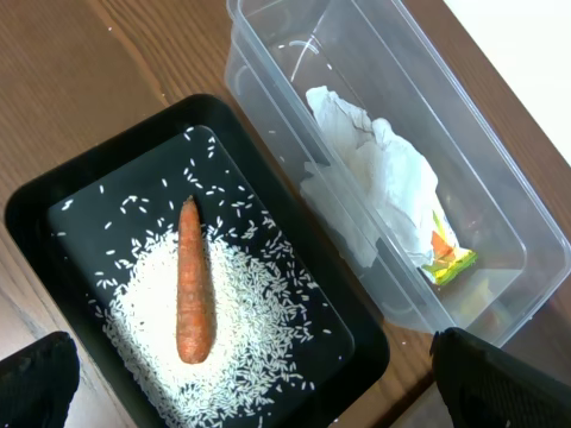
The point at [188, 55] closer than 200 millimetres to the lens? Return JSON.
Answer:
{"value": false}
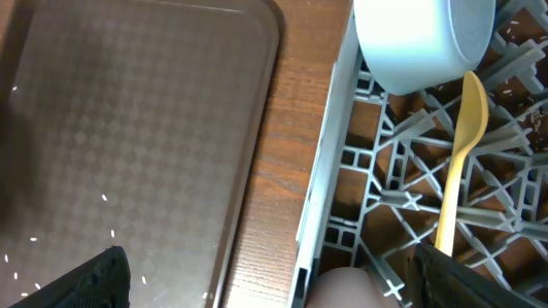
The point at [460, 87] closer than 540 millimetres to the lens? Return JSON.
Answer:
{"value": true}
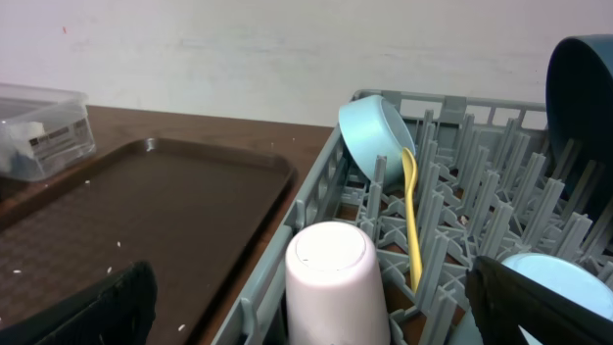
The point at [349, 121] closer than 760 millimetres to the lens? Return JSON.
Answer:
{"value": true}
